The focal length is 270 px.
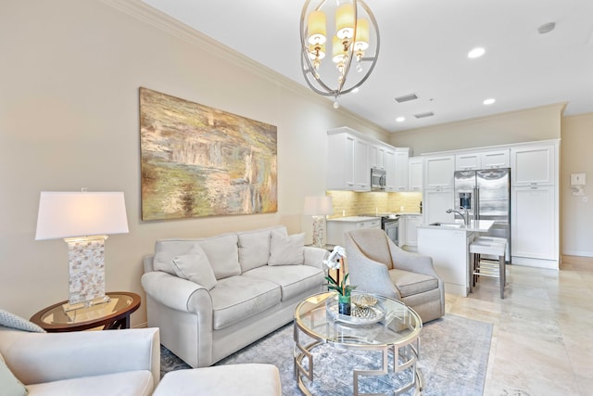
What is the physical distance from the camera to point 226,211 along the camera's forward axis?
318 centimetres

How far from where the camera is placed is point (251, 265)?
9.68ft

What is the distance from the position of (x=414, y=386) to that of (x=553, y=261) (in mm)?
4888

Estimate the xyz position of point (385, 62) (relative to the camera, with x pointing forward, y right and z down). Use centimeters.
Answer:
(346, 116, -176)

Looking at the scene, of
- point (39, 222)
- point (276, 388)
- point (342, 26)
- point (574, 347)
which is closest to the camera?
point (276, 388)

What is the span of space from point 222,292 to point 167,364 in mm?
649

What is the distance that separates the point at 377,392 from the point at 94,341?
5.47ft

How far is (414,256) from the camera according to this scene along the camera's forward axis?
9.78 ft

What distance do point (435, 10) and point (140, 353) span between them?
136 inches

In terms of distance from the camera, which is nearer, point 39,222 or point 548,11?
point 39,222

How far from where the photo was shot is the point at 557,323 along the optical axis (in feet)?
8.89

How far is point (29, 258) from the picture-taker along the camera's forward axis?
1.91m

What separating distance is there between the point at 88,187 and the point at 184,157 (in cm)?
87

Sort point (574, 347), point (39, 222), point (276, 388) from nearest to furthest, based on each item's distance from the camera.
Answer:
point (276, 388), point (39, 222), point (574, 347)

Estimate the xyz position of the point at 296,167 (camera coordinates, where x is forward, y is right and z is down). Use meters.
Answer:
(4.23, 0.01, -0.49)

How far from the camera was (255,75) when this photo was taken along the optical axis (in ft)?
11.7

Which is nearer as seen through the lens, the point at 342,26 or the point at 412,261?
the point at 342,26

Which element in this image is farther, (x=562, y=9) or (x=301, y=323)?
(x=562, y=9)

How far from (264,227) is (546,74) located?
463cm

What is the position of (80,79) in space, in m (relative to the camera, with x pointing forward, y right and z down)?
(2.12, -1.73, -0.95)

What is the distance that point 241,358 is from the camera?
2139mm

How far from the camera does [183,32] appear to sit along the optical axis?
275 centimetres

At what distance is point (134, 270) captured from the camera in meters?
2.42
